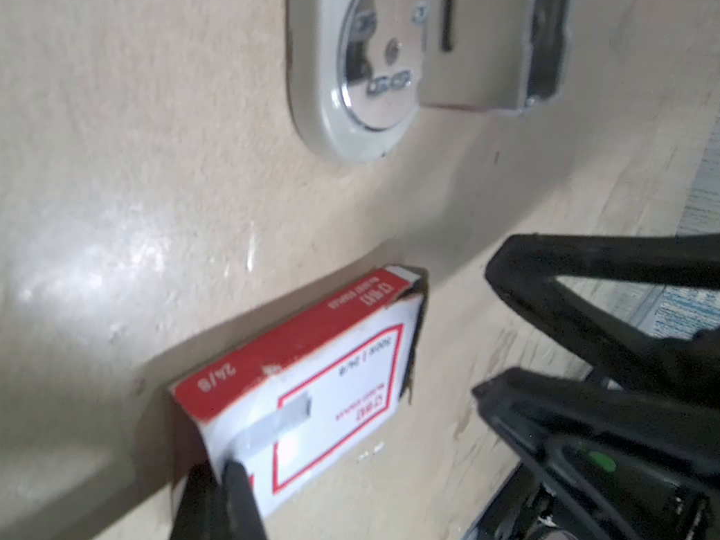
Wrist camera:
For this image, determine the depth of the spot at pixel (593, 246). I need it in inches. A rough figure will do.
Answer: Roughly 5 in.
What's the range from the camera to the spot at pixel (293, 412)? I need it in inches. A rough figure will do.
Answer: Roughly 4 in.
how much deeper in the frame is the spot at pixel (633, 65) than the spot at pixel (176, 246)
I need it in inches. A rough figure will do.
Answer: Roughly 7 in.
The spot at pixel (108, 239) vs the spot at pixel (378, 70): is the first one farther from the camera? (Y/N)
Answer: N.
